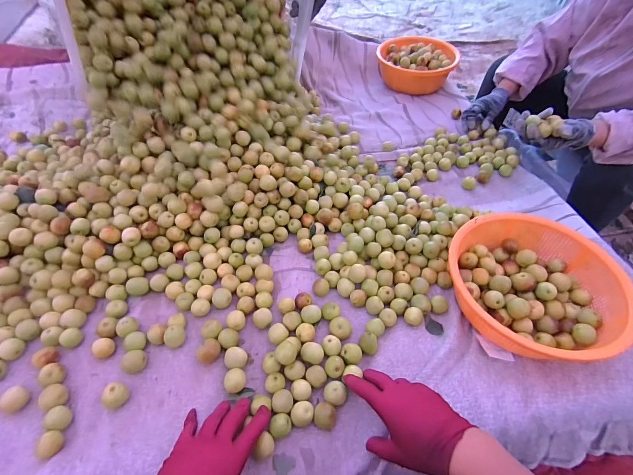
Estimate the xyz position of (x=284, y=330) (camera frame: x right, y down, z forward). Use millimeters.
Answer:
(-49, 144, 507)

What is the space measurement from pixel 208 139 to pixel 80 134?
0.425m

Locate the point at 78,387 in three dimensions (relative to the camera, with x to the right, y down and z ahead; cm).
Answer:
(-33.5, 21.2, 46.7)

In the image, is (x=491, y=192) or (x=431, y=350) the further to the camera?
(x=491, y=192)

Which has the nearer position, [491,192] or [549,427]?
[549,427]

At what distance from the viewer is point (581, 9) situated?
0.781 metres

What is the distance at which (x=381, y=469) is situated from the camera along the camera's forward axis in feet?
1.344

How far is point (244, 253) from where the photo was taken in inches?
24.45

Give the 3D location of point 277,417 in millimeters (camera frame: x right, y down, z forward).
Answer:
(-50, 231, 422)

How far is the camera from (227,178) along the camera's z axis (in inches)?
25.64

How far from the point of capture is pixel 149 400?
450 mm

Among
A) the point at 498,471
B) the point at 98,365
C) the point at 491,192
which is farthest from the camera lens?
the point at 491,192

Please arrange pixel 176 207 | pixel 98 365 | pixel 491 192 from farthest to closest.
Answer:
1. pixel 491 192
2. pixel 176 207
3. pixel 98 365

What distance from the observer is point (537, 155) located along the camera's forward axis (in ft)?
3.618

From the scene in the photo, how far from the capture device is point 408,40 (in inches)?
45.69

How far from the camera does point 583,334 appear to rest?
487 mm

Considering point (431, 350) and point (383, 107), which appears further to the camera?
point (383, 107)

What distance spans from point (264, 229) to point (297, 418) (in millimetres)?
335

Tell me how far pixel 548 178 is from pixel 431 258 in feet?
2.472

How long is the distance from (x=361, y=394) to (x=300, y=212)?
14.46 inches

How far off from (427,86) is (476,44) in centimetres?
169.4

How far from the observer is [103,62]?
23.84 inches

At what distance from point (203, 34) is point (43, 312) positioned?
23.75 inches
